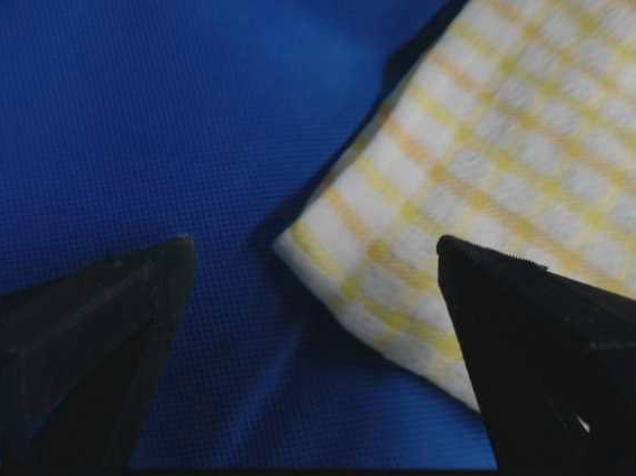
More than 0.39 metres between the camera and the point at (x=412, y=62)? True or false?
false

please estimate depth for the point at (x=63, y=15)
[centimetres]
18.2 centimetres

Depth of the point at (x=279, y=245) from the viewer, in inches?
6.7 inches

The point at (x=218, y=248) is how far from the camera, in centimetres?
17.3 centimetres

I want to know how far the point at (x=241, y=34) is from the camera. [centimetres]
18.9 centimetres

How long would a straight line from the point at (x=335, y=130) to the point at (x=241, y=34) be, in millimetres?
36 millimetres

